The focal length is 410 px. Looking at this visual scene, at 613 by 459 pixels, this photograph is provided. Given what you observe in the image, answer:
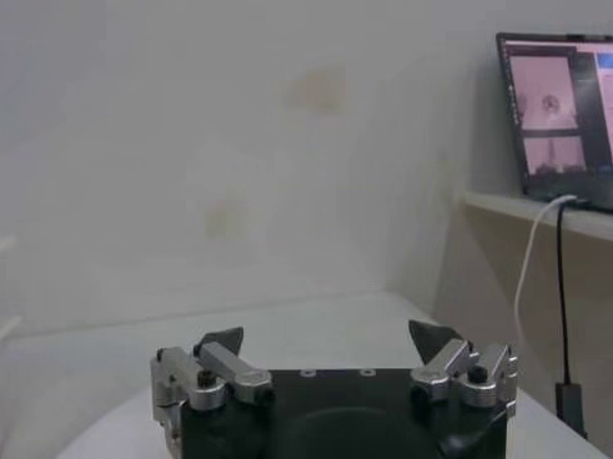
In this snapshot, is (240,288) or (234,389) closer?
(234,389)

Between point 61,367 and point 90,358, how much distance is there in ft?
0.10

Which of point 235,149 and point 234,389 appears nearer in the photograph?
point 234,389

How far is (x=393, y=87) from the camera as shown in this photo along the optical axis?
63.6cm

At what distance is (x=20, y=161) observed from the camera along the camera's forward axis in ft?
1.73

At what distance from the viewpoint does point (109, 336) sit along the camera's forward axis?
55.6 centimetres

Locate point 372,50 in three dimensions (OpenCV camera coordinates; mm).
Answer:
(99, -267, 618)

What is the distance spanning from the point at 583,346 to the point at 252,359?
0.70m

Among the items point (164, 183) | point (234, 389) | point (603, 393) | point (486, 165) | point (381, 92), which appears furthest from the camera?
point (603, 393)

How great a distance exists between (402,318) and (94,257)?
1.444 ft

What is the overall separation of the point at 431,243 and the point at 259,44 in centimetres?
41.8

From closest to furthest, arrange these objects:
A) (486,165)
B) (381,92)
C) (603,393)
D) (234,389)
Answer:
(234,389), (381,92), (486,165), (603,393)

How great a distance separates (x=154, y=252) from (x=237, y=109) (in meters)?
0.24

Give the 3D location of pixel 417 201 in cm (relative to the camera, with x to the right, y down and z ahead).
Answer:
(18.4, -4.6, 68.3)

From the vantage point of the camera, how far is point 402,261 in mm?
696

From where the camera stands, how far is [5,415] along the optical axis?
1.312 feet

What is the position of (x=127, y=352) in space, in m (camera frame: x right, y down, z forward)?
(-0.225, 0.155, 0.513)

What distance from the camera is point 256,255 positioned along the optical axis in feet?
2.06

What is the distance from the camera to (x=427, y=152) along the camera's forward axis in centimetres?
67.1

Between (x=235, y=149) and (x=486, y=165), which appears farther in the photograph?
(x=486, y=165)

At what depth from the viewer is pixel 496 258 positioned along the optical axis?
0.74 meters

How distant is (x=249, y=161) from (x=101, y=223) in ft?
0.72

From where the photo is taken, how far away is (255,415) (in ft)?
0.45
